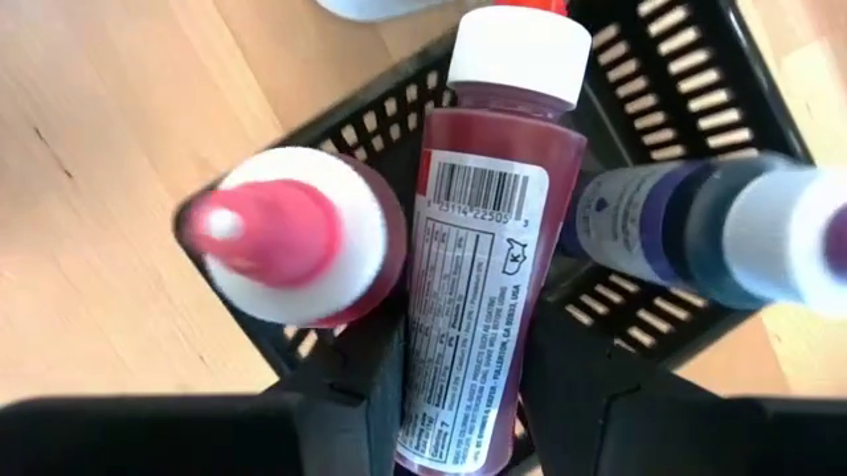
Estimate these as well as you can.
If this picture were rotated 90 degrees clockwise, which of the barcode label at (474, 187) or the white cap at (522, 48) would be further left?
[a] the barcode label
[b] the white cap
[a]
If a pan meant to centre the black slotted basket at (680, 101) went the wrong way, which edge of the view would the black slotted basket at (680, 101) drift toward, left or right?
[a] left
[b] right
[b]
Which half of the frame is the better place to drop a tool that must not touch the part of the black slotted basket at (680, 101), left or right?
[a] right
[b] left
[b]
